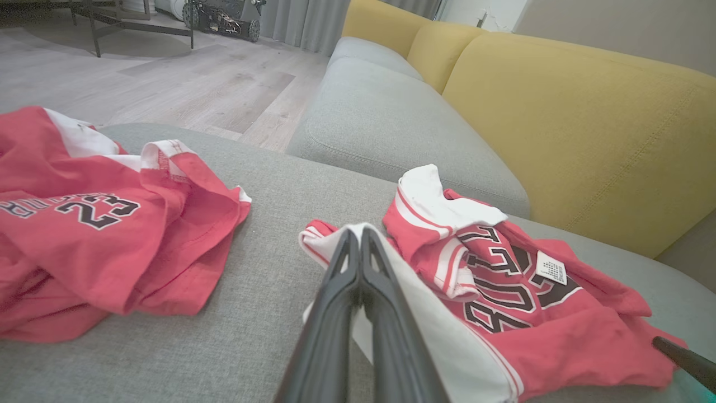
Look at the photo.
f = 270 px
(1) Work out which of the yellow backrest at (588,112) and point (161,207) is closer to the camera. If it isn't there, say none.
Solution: Point (161,207).
